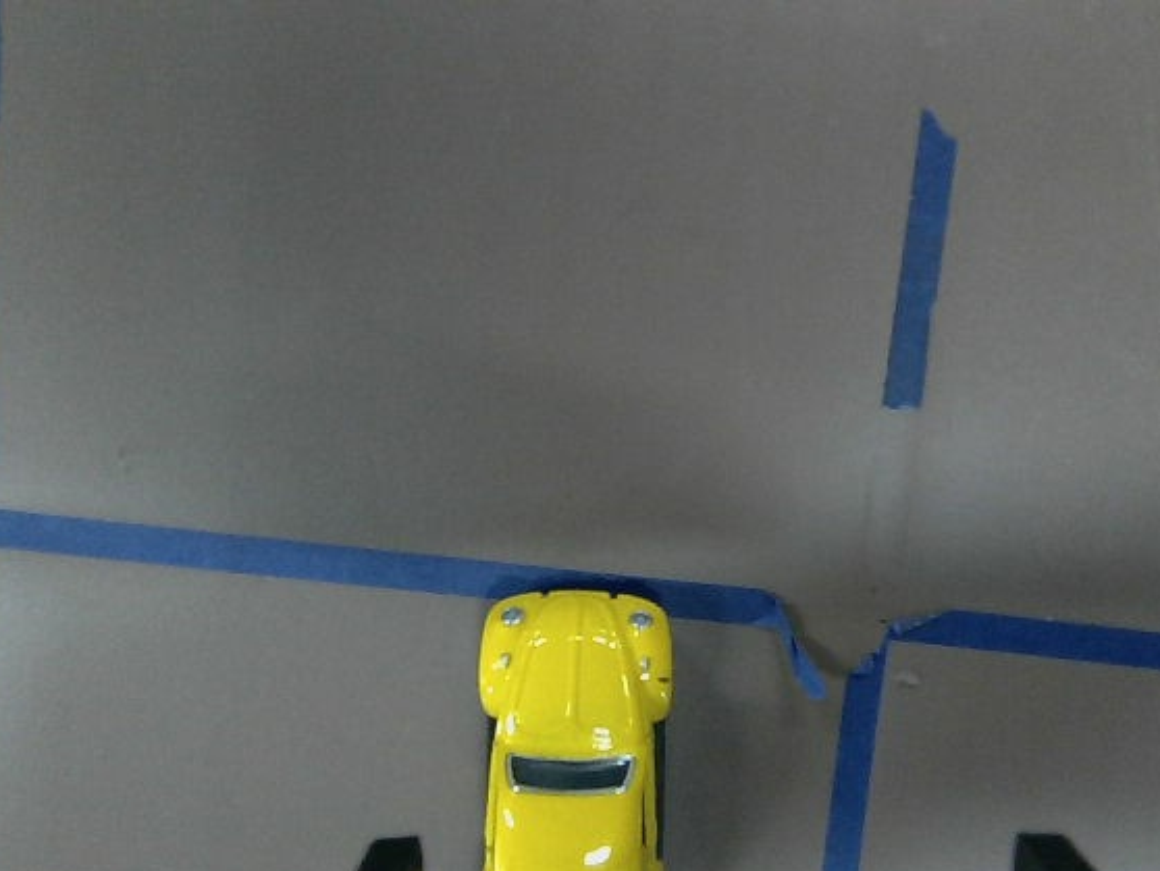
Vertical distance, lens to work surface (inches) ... 9.8
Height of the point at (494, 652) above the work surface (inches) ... 0.8
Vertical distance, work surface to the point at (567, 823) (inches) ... 1.4
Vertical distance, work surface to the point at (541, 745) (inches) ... 1.2
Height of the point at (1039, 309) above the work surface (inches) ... 0.0
